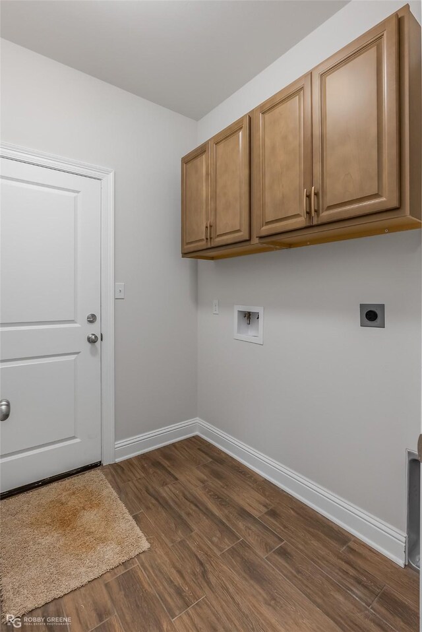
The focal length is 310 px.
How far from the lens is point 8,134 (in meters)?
1.82

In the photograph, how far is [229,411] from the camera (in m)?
2.39

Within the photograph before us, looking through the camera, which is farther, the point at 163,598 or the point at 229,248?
the point at 229,248

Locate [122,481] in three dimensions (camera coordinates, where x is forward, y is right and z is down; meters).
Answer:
(2.03, -0.58, 1.08)

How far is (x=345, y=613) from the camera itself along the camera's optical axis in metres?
1.19

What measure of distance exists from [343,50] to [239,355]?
1749 millimetres

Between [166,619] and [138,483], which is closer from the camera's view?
[166,619]

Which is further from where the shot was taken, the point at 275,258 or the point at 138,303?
the point at 138,303

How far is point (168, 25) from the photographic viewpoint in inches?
67.2

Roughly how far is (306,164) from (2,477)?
240 cm

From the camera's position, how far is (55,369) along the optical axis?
2021 millimetres

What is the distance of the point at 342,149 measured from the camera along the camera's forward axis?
1.31m

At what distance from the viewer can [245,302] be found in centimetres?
222

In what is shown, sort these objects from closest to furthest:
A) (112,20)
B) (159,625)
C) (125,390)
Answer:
(159,625)
(112,20)
(125,390)

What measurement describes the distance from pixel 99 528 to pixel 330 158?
2.10 m

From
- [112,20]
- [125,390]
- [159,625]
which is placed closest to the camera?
[159,625]

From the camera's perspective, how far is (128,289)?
2309 millimetres

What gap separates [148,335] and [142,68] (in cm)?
182

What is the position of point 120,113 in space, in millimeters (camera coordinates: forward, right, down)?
(2236, -653, -1455)

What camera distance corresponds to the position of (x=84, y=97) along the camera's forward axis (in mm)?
2080

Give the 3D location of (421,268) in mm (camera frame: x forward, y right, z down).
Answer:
(1316, 890, -200)

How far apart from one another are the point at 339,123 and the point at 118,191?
1.52 m

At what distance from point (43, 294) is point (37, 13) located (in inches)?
59.0
